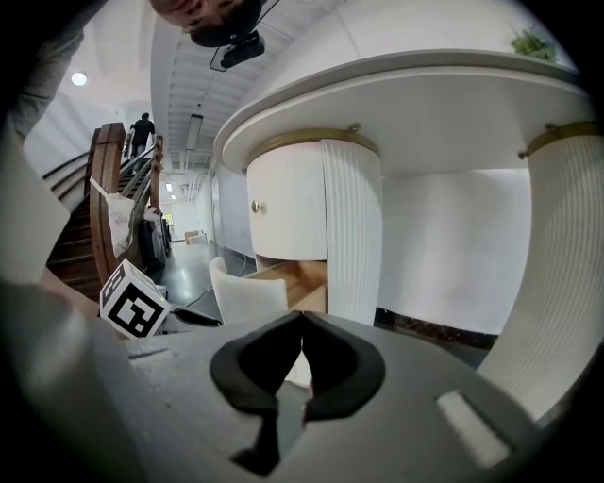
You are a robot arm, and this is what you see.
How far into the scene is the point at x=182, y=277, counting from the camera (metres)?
1.400 metres

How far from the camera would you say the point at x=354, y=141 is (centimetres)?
23.9 centimetres

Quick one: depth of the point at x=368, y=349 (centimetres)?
5.7 centimetres

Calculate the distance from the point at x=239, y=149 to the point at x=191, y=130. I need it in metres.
2.894 metres

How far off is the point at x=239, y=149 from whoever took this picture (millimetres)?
279 millimetres

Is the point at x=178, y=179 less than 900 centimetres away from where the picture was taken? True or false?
true

